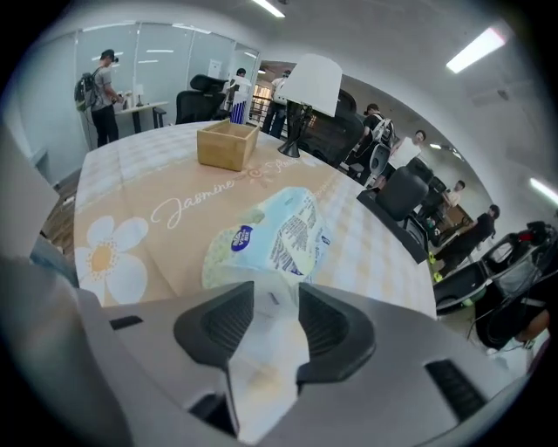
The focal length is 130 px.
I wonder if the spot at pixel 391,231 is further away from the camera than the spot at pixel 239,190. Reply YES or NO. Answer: YES
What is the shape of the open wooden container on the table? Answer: The wooden container is rectangular.
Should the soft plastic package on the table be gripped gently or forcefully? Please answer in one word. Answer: Gently
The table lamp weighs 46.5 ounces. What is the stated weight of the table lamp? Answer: The table lamp weighs 46.5 ounces.
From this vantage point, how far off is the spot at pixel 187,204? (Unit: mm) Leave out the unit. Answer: 203
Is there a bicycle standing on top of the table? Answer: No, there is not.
